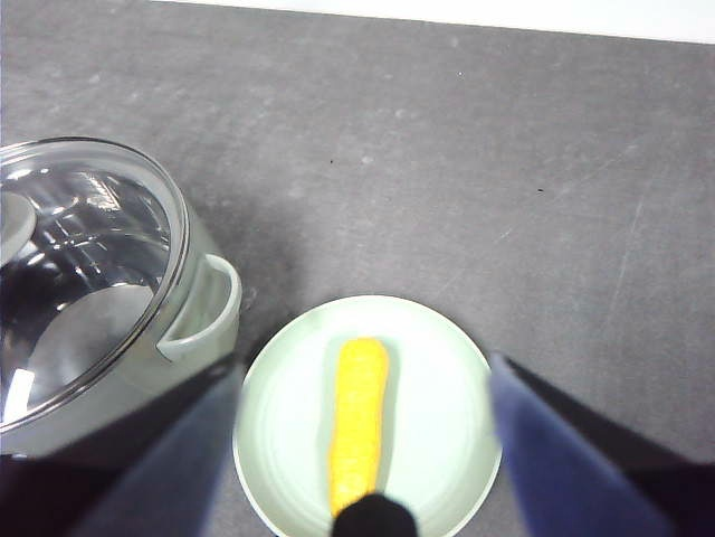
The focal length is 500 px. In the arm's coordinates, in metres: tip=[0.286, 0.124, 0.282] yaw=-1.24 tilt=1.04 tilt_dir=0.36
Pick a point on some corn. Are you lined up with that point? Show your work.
Corn: at (363, 363)
Spot straight below the gripper: below the picture
Gap right in the picture: about -0.010 m
Gap up in the picture: about 0.118 m
Picture right, in the arm's axes = (cos(yaw), sin(yaw)) = (cos(-1.24), sin(-1.24)) = (0.325, -0.946)
Picture up, in the arm's axes = (-sin(yaw), cos(yaw)) = (0.946, 0.325)
Move = gap right * picture right + gap up * picture up = -0.010 * (0.325, -0.946) + 0.118 * (0.946, 0.325) = (0.108, 0.048) m
Target = tip + move = (0.286, 0.124) + (0.108, 0.048) = (0.394, 0.172) m
Distance to move = sqrt(0.108^2 + 0.048^2) = 0.118 m
Lined up (within 0.02 m)? 0.118 >= 0.02, so no
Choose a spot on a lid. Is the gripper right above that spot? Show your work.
Lid: at (93, 217)
Spot straight below the gripper: below the picture
Gap right in the picture: about -0.240 m
Gap up in the picture: about 0.237 m
Picture right, in the arm's axes = (cos(yaw), sin(yaw)) = (cos(-1.24), sin(-1.24)) = (0.325, -0.946)
Picture up, in the arm's axes = (-sin(yaw), cos(yaw)) = (0.946, 0.325)
Move = gap right * picture right + gap up * picture up = -0.240 * (0.325, -0.946) + 0.237 * (0.946, 0.325) = (0.146, 0.304) m
Target = tip + move = (0.286, 0.124) + (0.146, 0.304) = (0.432, 0.428) m
Distance to move = sqrt(0.146^2 + 0.304^2) = 0.337 m
Lined up (within 0.02 m)? 0.337 >= 0.02, so no
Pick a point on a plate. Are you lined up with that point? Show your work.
Plate: at (440, 446)
Spot straight below the gripper: below the picture
Gap right in the picture: about 0.047 m
Gap up in the picture: about 0.069 m
Picture right, in the arm's axes = (cos(yaw), sin(yaw)) = (cos(-1.24), sin(-1.24)) = (0.325, -0.946)
Picture up, in the arm's axes = (-sin(yaw), cos(yaw)) = (0.946, 0.325)
Move = gap right * picture right + gap up * picture up = 0.047 * (0.325, -0.946) + 0.069 * (0.946, 0.325) = (0.081, -0.022) m
Target = tip + move = (0.286, 0.124) + (0.081, -0.022) = (0.367, 0.102) m
Distance to move = sqrt(0.081^2 + (-0.022)^2) = 0.084 m
Lined up (within 0.02 m)? 0.084 >= 0.02, so no
